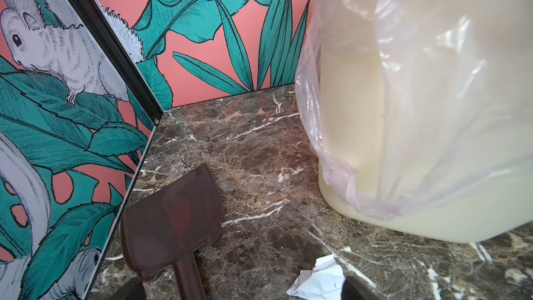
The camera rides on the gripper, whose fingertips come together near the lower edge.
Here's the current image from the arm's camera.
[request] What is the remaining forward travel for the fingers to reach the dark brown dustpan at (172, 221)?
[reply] 19.0 cm.
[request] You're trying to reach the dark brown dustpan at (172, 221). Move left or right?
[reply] Left.
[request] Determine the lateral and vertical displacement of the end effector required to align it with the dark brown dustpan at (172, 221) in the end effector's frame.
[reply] 10.5 cm left, 11.7 cm down.
